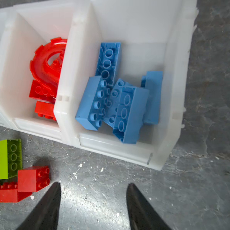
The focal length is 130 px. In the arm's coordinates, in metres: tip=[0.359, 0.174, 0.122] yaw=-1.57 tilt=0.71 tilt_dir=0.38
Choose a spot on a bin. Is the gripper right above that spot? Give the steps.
Bin: at (112, 146)
Going straight down, the gripper lands at: (118, 164)
Gap right in the image ≈ 0.001 m
Gap up in the image ≈ 0.026 m
Image right, in the arm's axes = (cos(yaw), sin(yaw)) = (cos(-1.57), sin(-1.57)) = (0.001, -1.000)
Image up, in the arm's axes = (-sin(yaw), cos(yaw)) = (1.000, 0.001)
Move = gap right * image right + gap up * image up = 0.001 * (0.001, -1.000) + 0.026 * (1.000, 0.001) = (0.026, -0.001) m
Goal = tip + move = (0.359, 0.174) + (0.026, -0.001) = (0.385, 0.173) m
Distance to move = sqrt(0.026^2 + (-0.001)^2) = 0.026 m
Lined up (within 0.02 m)? 0.026 >= 0.02, so no
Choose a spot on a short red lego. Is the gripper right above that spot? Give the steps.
Short red lego: at (33, 179)
Going straight down, the gripper lands at: (118, 164)
Gap right in the image ≈ -0.129 m
Gap up in the image ≈ -0.024 m
Image right, in the arm's axes = (cos(yaw), sin(yaw)) = (cos(-1.57), sin(-1.57)) = (0.001, -1.000)
Image up, in the arm's axes = (-sin(yaw), cos(yaw)) = (1.000, 0.001)
Move = gap right * image right + gap up * image up = -0.129 * (0.001, -1.000) + (-0.024) * (1.000, 0.001) = (-0.024, 0.129) m
Goal = tip + move = (0.359, 0.174) + (-0.024, 0.129) = (0.335, 0.303) m
Distance to move = sqrt((-0.024)^2 + 0.129^2) = 0.131 m
Lined up (within 0.02 m)? 0.131 >= 0.02, so no
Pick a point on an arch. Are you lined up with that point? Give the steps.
Arch: at (45, 59)
Going straight down, the gripper lands at: (118, 164)
Gap right in the image ≈ -0.112 m
Gap up in the image ≈ 0.157 m
Image right, in the arm's axes = (cos(yaw), sin(yaw)) = (cos(-1.57), sin(-1.57)) = (0.001, -1.000)
Image up, in the arm's axes = (-sin(yaw), cos(yaw)) = (1.000, 0.001)
Move = gap right * image right + gap up * image up = -0.112 * (0.001, -1.000) + 0.157 * (1.000, 0.001) = (0.157, 0.112) m
Goal = tip + move = (0.359, 0.174) + (0.157, 0.112) = (0.516, 0.286) m
Distance to move = sqrt(0.157^2 + 0.112^2) = 0.193 m
Lined up (within 0.02 m)? 0.193 >= 0.02, so no
